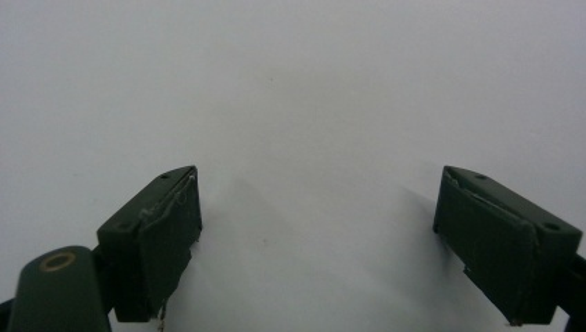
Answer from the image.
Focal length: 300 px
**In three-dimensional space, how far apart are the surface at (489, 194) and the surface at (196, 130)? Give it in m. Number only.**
0.100

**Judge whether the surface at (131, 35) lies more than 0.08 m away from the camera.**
yes

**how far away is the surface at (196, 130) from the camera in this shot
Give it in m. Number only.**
0.120

